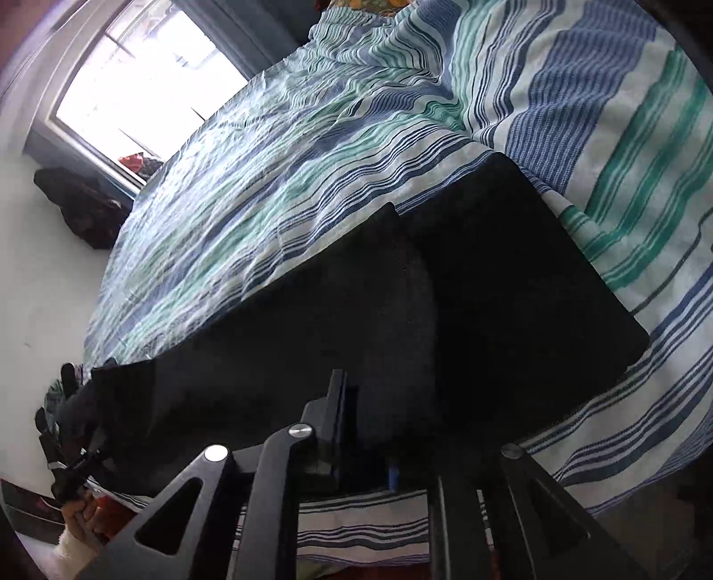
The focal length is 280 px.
Which of the spot at pixel column 415, row 226 and the spot at pixel column 562, row 256 is at the front, depth-wise?
The spot at pixel column 562, row 256 is the nearer one.
I'd like the distance from the camera to the spot at pixel column 485, row 343. Use metres.
Around 0.107 metres.
What's the camera's distance to the spot at pixel column 517, row 502? Use metres.
It's about 0.045 metres away.
The spot at pixel column 485, row 343 to the spot at pixel column 415, row 226, how far? Use metres.
Roughly 0.077 metres.
How far from the camera would you say the spot at pixel column 424, row 507 is? Use metres.
About 0.096 metres from the camera.
Depth estimate for the spot at pixel column 317, row 286, please. Use metres.
Its depth is about 0.169 metres.
The spot at pixel column 198, row 130 — depth? Use metres.
Around 1.095 metres.
What is the Euclidean distance between the spot at pixel column 317, row 286 and the spot at pixel column 562, row 256? Use metres.
That's roughly 0.139 metres.
